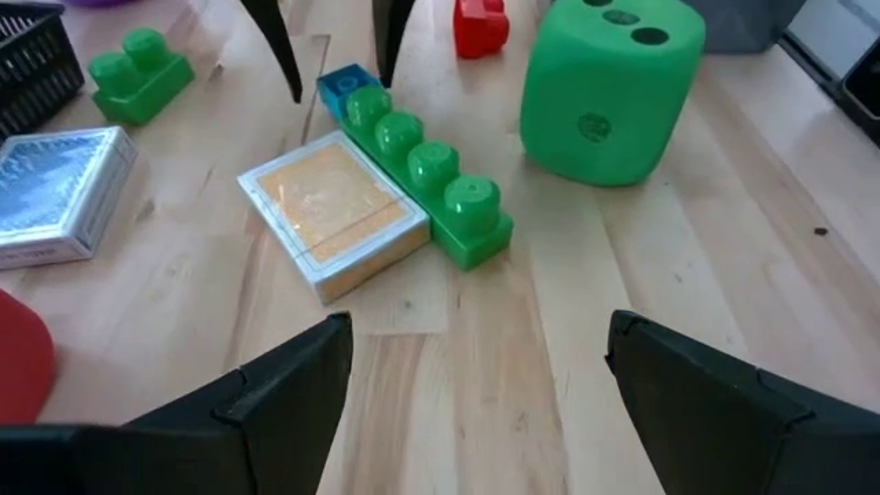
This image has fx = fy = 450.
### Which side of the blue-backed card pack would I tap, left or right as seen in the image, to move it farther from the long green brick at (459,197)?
right

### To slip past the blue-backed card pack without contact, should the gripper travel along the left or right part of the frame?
right

